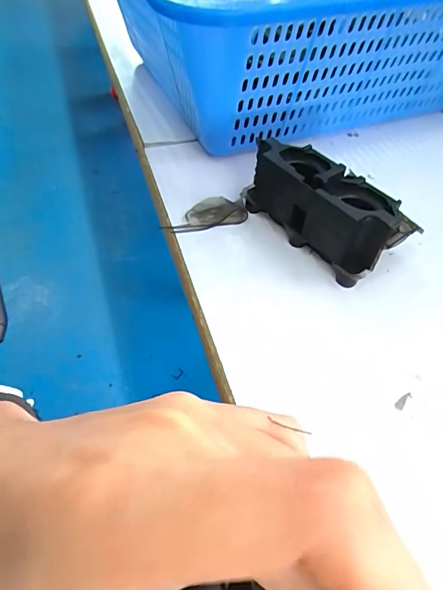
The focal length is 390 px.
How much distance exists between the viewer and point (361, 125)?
0.359 m

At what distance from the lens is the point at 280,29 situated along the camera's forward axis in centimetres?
23.8

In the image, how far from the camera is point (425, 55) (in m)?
0.311

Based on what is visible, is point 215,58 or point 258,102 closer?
point 215,58

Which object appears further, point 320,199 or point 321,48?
point 321,48

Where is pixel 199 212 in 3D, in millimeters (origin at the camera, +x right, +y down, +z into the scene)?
(-16, -59, 282)

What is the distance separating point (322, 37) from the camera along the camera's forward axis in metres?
0.256

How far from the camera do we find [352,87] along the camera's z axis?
1.006 ft

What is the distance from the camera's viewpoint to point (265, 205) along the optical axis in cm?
27.8

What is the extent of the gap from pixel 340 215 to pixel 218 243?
0.288 feet

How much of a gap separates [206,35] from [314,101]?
0.118 meters

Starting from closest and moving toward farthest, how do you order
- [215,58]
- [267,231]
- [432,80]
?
1. [215,58]
2. [267,231]
3. [432,80]

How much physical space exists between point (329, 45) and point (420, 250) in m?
0.153

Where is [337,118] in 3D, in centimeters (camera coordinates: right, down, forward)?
(9.9, -15.1, 33.6)

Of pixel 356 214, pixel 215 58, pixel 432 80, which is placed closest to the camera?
pixel 356 214

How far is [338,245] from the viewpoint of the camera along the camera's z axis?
0.235m

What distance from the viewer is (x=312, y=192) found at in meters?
0.231

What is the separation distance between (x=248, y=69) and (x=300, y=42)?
3.7cm

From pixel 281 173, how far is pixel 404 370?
13.5cm

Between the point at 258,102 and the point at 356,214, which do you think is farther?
the point at 258,102

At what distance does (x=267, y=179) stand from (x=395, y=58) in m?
0.150

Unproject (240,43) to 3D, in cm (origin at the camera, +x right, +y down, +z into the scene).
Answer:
(1.1, -14.8, 23.1)

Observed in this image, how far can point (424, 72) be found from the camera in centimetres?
32.7
